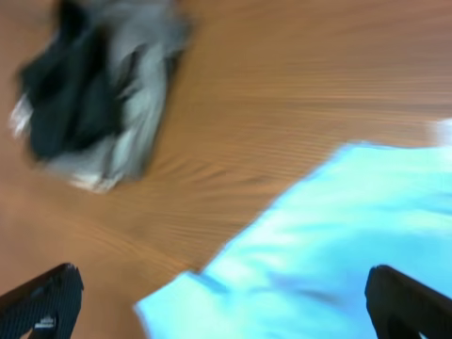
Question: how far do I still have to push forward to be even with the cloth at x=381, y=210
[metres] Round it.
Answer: 0.17 m

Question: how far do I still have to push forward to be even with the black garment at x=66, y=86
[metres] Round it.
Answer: 0.34 m

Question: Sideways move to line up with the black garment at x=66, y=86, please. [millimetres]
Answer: 213 mm to the left

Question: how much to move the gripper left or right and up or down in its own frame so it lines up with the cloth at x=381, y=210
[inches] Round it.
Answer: 6 in to the right / 3 in down

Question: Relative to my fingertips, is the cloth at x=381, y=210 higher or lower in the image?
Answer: higher

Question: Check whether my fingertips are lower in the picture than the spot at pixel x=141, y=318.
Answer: no

